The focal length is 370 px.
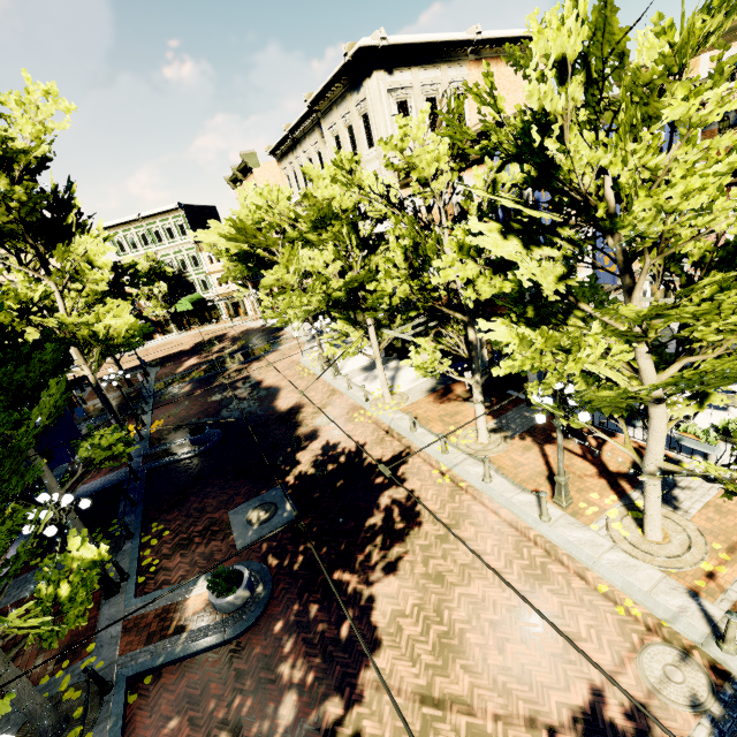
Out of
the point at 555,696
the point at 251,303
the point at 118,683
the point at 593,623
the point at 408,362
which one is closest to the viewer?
the point at 555,696

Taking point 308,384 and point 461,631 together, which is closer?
point 461,631

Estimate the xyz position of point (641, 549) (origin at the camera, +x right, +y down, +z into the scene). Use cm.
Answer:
(612, 406, 825)

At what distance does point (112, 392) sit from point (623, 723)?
114ft

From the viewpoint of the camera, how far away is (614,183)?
4.74 m

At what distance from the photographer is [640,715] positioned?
19.6 feet

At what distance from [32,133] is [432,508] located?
903 inches

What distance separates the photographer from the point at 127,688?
8219mm

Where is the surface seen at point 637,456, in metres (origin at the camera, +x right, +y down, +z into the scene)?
(5.65, 1.85, 7.74)

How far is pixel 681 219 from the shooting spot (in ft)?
14.3

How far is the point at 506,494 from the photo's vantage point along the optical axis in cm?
1062

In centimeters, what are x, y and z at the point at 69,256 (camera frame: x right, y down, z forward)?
(-1365, -513, 1683)

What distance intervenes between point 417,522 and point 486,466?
262 centimetres

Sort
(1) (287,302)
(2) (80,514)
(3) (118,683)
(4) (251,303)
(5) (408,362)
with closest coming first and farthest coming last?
(3) (118,683) < (5) (408,362) < (2) (80,514) < (1) (287,302) < (4) (251,303)

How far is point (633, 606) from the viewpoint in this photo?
7414mm

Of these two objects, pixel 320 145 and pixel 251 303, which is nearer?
pixel 320 145

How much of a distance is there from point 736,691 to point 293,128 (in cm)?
2813

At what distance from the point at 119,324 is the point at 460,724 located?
19.9 meters

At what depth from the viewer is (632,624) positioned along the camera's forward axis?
714 centimetres

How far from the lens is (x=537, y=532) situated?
30.9 feet

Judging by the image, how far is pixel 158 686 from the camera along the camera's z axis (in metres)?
8.15

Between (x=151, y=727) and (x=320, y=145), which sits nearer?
(x=151, y=727)

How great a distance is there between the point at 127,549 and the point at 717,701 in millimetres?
15040
